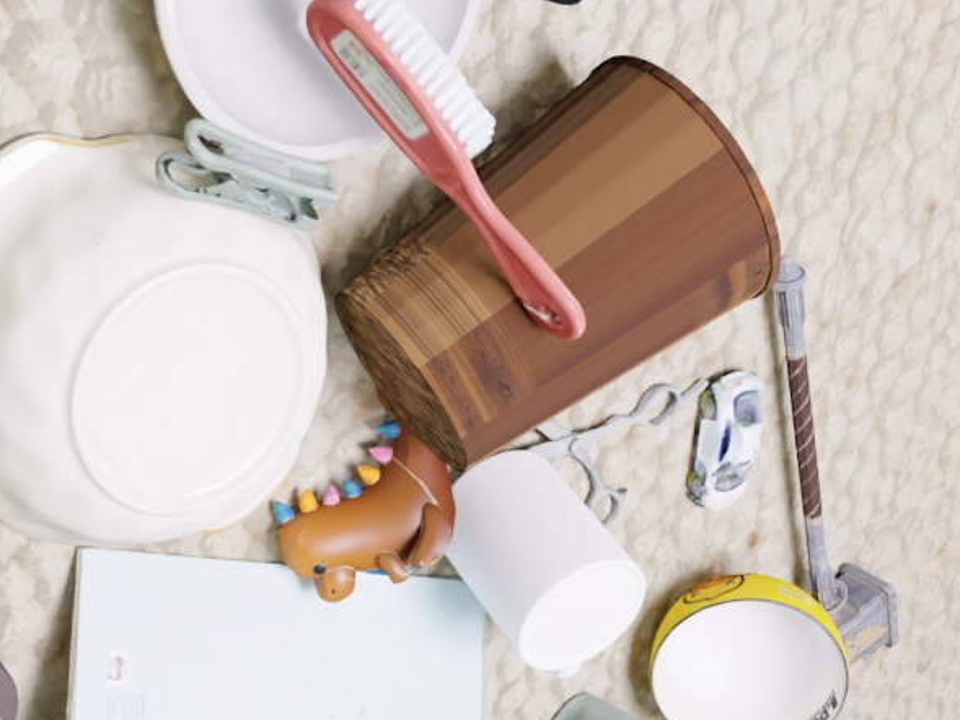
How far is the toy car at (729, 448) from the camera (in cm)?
88.6
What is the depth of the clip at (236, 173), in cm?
60.1
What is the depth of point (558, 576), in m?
0.749
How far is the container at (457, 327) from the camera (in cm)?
69.2
